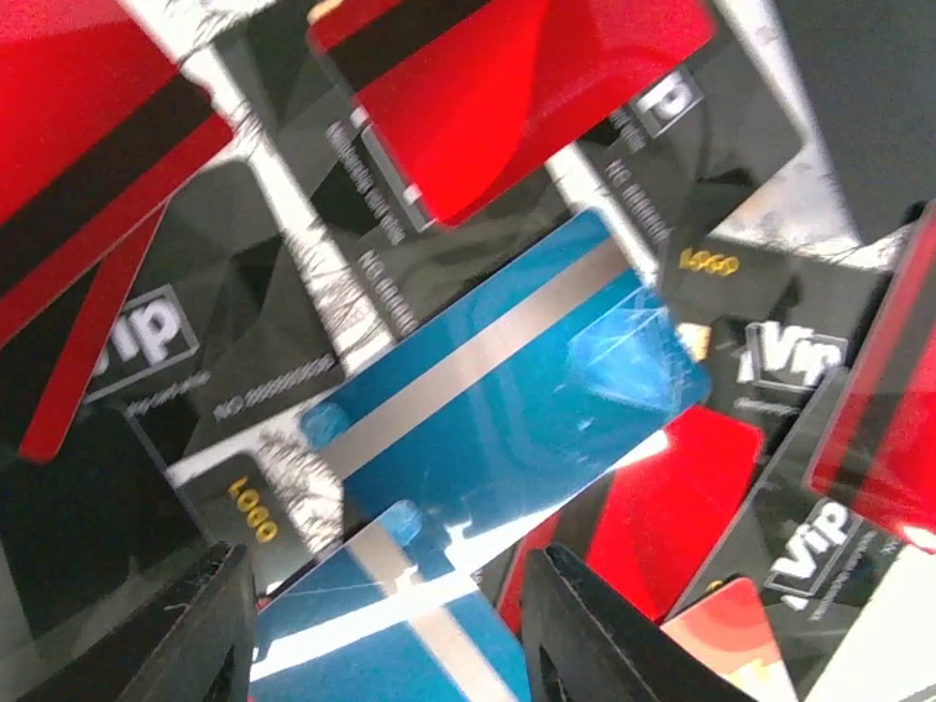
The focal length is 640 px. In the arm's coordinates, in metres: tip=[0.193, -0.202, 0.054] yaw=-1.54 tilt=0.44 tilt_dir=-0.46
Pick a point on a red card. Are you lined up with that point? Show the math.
Red card: pixel (0, 149)
Going straight down, the gripper lands at: (345, 492)
Error right in the image ≈ -0.069 m
Error up in the image ≈ 0.074 m
Image right, in the arm's axes = (cos(yaw), sin(yaw)) = (cos(-1.54), sin(-1.54)) = (0.031, -1.000)
Image up, in the arm's axes = (-sin(yaw), cos(yaw)) = (1.000, 0.031)
Move = error right · image right + error up · image up = -0.069 · (0.031, -1.000) + 0.074 · (1.000, 0.031) = (0.072, 0.071) m
Target = tip + move = (0.193, -0.202) + (0.072, 0.071) = (0.265, -0.131) m
Length of the move = √(0.072² + 0.071²) = 0.101 m
Lined up (within 0.02 m)? 0.101 ≥ 0.02, so no
